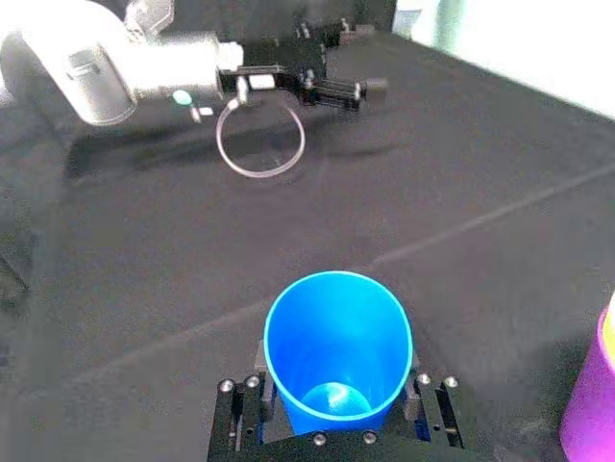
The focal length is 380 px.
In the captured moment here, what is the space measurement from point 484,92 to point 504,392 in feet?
1.379

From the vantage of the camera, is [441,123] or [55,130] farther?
[55,130]

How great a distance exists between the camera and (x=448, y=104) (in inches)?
19.19

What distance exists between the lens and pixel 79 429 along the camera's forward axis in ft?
0.725

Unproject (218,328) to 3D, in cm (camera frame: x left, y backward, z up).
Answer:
(6.5, -26.4, -6.4)

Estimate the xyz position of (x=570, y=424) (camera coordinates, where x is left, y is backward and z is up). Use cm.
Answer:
(-11.8, -17.1, -8.6)

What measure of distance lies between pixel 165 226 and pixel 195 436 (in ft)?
0.673

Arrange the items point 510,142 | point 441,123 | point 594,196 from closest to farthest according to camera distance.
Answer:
point 594,196 < point 510,142 < point 441,123

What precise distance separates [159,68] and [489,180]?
315 millimetres

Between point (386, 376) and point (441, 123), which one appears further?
point (441, 123)

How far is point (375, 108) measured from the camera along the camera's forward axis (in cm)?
50.1

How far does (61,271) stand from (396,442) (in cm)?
32.4

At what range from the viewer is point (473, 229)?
1.014 feet

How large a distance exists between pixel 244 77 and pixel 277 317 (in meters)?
0.247

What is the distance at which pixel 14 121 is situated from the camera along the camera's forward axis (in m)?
0.660

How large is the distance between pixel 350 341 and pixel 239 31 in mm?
686

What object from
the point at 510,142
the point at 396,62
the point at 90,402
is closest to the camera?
the point at 90,402

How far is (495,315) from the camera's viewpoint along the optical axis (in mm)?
247

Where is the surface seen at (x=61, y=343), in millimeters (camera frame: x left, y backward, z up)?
(180, -270, -76)

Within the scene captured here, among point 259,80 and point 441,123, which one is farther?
point 441,123

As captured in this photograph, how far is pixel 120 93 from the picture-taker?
34.3 cm

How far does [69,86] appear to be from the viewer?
0.324 m

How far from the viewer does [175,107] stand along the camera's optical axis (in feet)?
1.905
